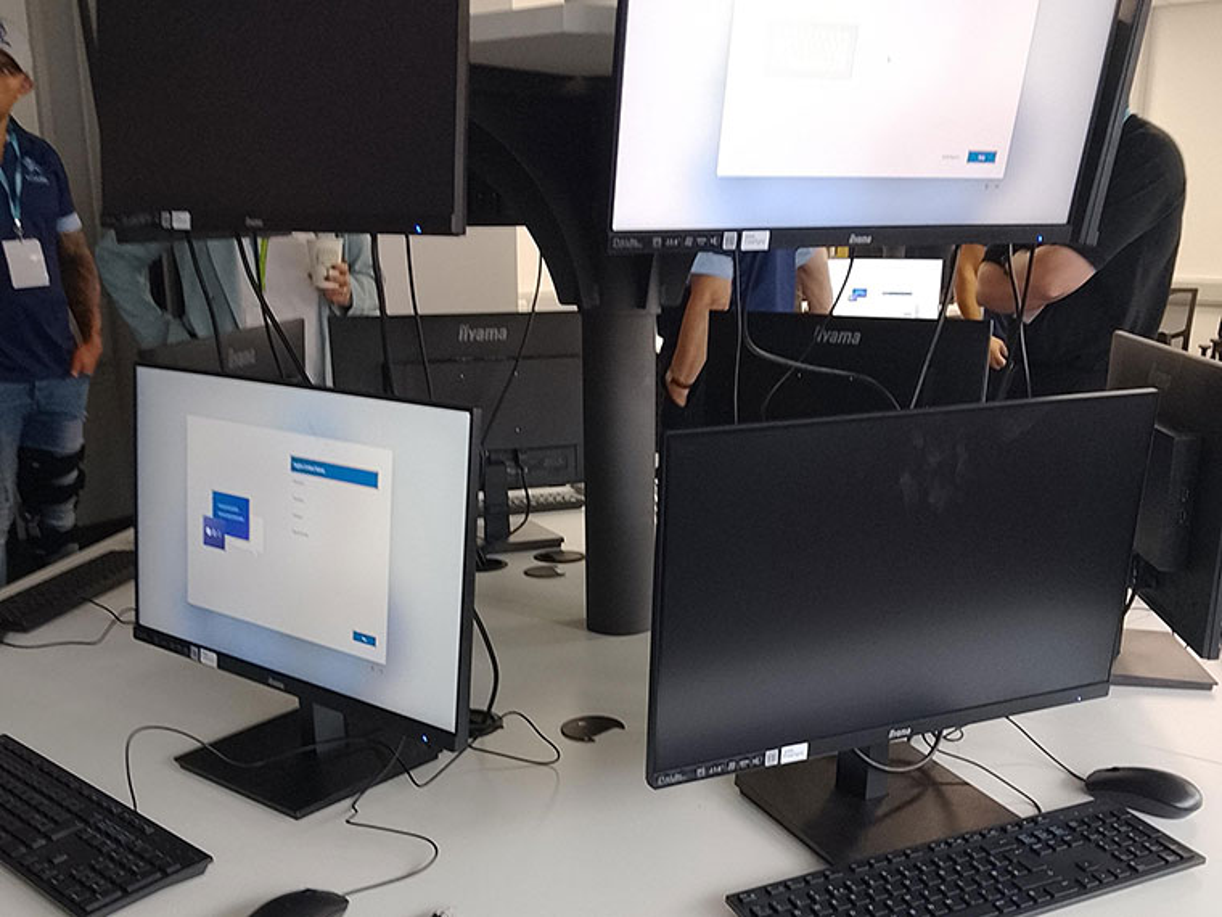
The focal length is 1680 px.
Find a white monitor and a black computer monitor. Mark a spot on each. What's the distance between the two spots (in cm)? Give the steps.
White monitor: pixel (309, 547), depth ≈ 175.0 cm
Black computer monitor: pixel (883, 599), depth ≈ 168.0 cm
Offset across the image ≈ 59.0 cm
Depth offset = 175.0 − 168.0 = 7.0 cm
Total distance = √(offset across the image² + depth offset²) = √(59.0² + 7.0²) = 59.4 cm
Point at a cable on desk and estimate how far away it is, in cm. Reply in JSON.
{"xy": [988, 771], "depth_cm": 183.1}
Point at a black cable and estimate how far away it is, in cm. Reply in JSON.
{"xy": [518, 356], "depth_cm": 249.2}
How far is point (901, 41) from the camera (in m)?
1.74
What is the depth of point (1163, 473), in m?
1.92
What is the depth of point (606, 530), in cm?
217.0
